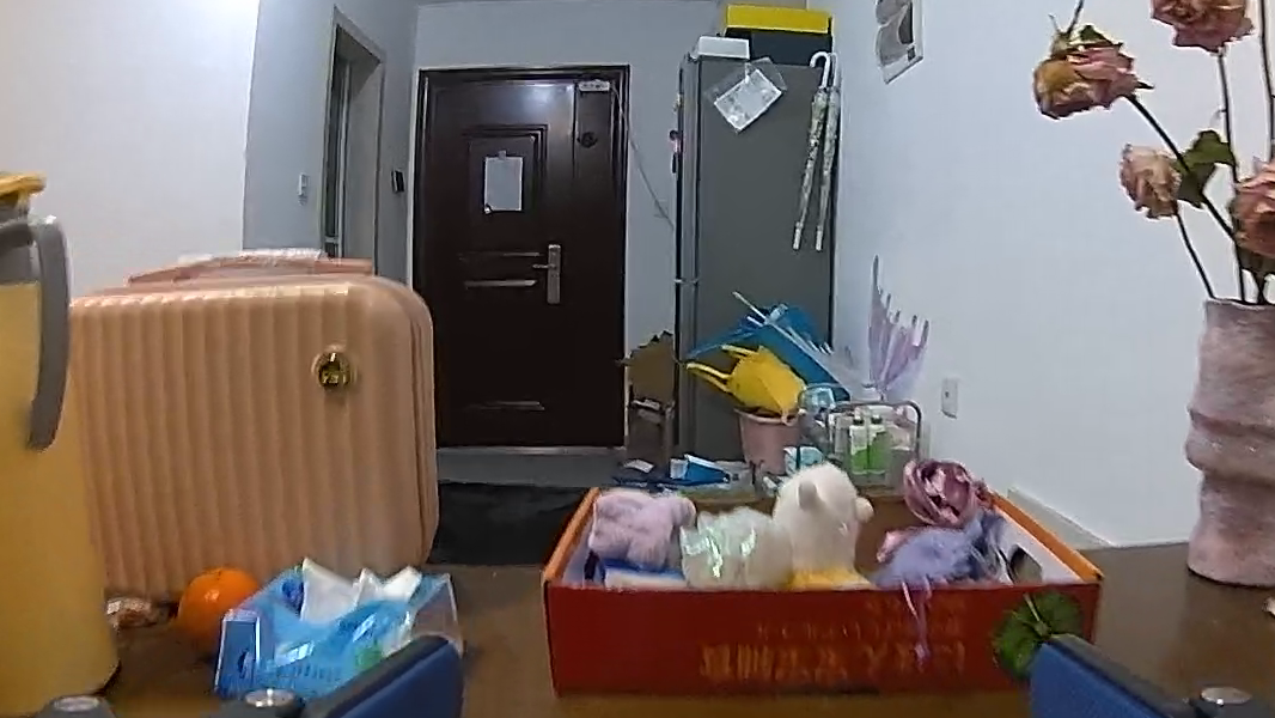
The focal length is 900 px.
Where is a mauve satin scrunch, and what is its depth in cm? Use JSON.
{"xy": [938, 492], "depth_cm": 67.3}
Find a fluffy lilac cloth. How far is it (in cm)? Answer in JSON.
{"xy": [639, 522], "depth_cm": 54.0}
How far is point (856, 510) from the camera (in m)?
0.552
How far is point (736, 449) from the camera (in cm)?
319.7
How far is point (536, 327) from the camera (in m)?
4.747
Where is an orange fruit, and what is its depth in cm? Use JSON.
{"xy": [218, 591], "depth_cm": 49.3}
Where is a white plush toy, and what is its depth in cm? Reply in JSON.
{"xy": [816, 518], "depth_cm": 54.0}
